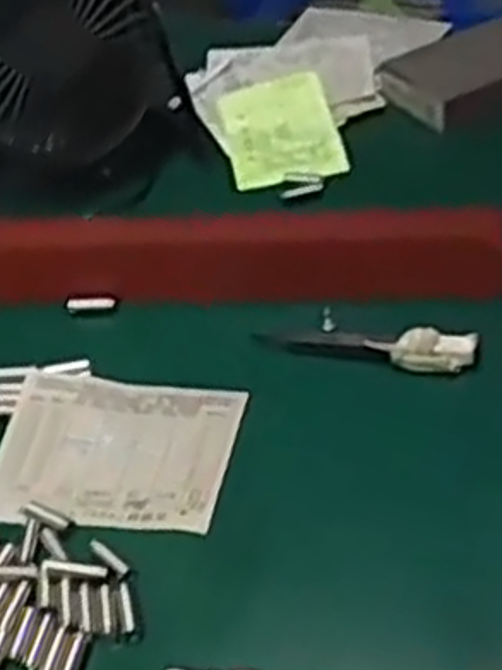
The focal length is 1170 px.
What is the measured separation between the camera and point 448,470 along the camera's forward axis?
0.503m

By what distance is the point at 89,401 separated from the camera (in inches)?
21.99

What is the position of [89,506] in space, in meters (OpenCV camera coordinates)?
(-0.070, 0.075, 0.508)

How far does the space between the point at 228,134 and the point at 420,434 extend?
29.5cm

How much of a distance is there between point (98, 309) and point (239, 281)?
0.076m

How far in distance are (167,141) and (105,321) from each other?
0.188 meters

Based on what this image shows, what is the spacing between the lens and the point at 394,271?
589mm

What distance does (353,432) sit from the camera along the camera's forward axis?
1.748 ft

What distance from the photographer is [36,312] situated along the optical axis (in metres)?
0.627

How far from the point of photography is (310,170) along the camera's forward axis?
0.700 m

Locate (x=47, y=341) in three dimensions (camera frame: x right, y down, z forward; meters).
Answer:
(-0.108, 0.004, 0.630)

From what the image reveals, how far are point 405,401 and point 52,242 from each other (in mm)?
204

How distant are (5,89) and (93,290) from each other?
0.464ft

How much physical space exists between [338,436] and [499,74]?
0.272 meters

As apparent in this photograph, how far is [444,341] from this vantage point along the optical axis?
542 millimetres

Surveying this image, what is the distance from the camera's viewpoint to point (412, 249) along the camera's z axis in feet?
1.889

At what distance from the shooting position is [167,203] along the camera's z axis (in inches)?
28.62

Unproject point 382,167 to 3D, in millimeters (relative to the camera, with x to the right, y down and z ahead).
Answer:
(78, -97, 706)
